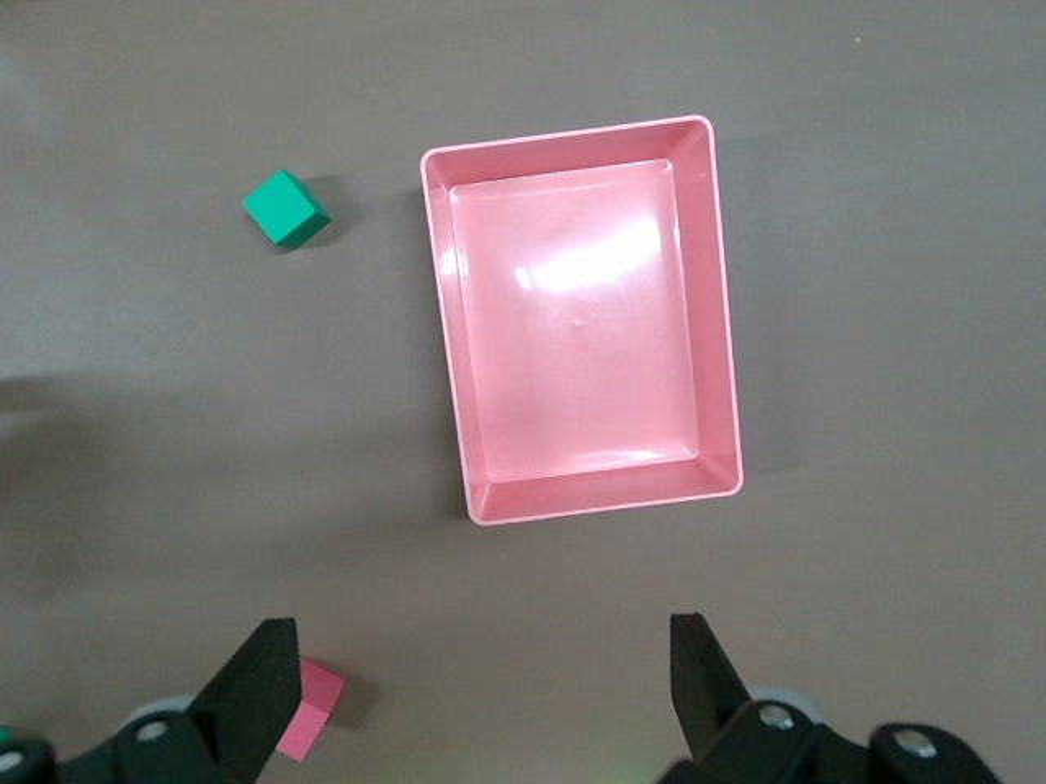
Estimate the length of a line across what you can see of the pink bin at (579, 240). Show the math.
Real span ≈ 31.9 cm
Opposite edges: (564, 132), (611, 506)
Span in the image = √((611 − 564)² + (506 − 132)²) = 377 px
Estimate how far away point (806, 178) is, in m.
0.607
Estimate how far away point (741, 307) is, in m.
0.623
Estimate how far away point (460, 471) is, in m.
0.648
